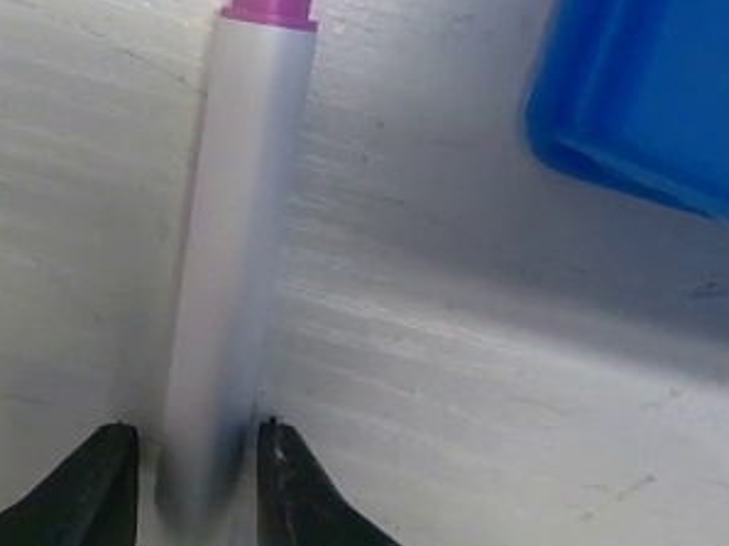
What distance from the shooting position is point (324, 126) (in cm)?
13.5

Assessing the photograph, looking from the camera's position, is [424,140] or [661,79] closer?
[661,79]

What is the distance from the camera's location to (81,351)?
0.14m

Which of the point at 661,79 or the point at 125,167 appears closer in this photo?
the point at 661,79

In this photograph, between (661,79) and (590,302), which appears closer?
(661,79)

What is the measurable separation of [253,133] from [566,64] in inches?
1.61

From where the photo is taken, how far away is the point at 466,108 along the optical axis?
13.7 centimetres

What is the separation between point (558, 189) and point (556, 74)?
0.02 metres

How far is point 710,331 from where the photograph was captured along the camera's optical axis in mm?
151

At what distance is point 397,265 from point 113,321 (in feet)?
0.14

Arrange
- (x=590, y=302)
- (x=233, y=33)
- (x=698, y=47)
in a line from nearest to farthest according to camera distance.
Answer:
(x=698, y=47) → (x=233, y=33) → (x=590, y=302)

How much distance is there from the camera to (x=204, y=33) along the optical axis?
0.13 meters

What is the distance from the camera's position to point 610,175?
13.3 cm

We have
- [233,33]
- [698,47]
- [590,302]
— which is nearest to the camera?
[698,47]

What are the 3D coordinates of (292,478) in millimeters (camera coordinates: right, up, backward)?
(-9, -25, -115)

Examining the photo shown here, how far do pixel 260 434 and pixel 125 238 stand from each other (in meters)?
0.03

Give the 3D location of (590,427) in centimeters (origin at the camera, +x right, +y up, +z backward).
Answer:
(3.4, -2.4, -15.3)

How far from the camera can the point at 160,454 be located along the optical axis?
14.3 centimetres

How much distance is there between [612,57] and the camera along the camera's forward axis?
0.12 metres

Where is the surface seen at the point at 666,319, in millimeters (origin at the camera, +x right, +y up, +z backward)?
(44, -7, -149)

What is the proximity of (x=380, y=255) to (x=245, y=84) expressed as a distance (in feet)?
0.10

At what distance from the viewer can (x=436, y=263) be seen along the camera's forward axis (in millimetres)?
143

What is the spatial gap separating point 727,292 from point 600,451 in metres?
0.03
